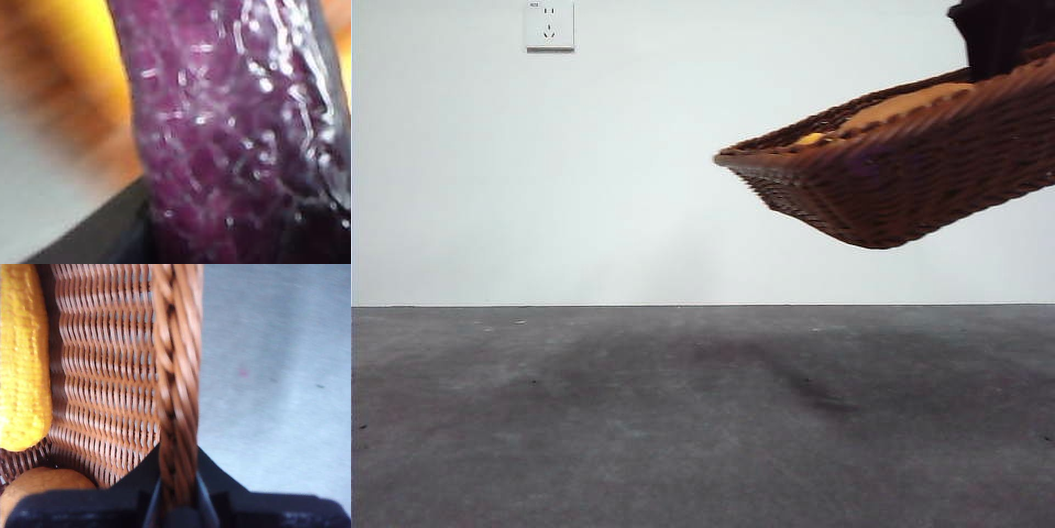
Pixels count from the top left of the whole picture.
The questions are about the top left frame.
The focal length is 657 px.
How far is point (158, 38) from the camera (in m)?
0.099
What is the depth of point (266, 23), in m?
0.098
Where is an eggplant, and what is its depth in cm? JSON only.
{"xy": [218, 31], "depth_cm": 9.8}
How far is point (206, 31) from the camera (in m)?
0.098
